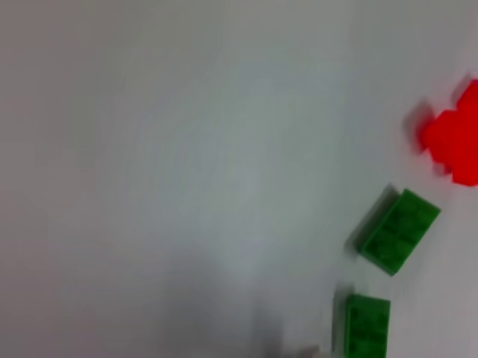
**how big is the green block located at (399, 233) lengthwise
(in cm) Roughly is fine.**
3

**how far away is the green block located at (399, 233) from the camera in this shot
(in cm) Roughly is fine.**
18

